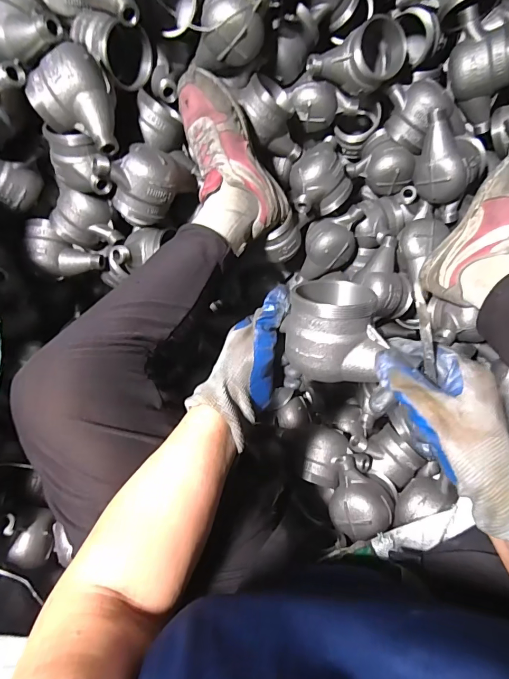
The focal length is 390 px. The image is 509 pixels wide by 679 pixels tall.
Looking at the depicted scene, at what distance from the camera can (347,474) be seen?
20.80 inches

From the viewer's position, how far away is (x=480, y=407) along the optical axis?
274 millimetres

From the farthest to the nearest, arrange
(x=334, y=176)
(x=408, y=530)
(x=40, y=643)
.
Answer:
(x=334, y=176) > (x=408, y=530) > (x=40, y=643)

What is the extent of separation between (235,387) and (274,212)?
0.32 m

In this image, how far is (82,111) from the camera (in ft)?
1.50

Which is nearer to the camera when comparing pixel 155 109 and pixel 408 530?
pixel 408 530

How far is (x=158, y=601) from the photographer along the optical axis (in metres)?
0.28

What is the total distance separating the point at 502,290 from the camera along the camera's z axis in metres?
0.47

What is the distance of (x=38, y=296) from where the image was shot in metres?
0.63

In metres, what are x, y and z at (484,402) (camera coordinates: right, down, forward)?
(0.167, 0.046, 0.277)

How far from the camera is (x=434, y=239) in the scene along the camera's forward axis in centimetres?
58.9

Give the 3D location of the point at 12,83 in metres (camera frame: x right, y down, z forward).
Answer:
(-0.273, -0.289, 0.443)

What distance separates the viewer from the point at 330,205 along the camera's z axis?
0.62 meters

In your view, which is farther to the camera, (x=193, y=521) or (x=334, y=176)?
(x=334, y=176)

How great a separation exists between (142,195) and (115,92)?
12.7cm

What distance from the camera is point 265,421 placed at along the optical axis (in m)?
0.65

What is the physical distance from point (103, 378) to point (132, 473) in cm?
8.7

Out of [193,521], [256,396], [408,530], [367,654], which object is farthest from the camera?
[408,530]

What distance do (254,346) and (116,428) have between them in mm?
141

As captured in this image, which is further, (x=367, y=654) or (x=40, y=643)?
(x=40, y=643)

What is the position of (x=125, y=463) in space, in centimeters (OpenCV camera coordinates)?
(-11.2, 10.8, 33.4)

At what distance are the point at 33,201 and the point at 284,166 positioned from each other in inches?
15.58

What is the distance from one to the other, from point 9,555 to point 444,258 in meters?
0.71
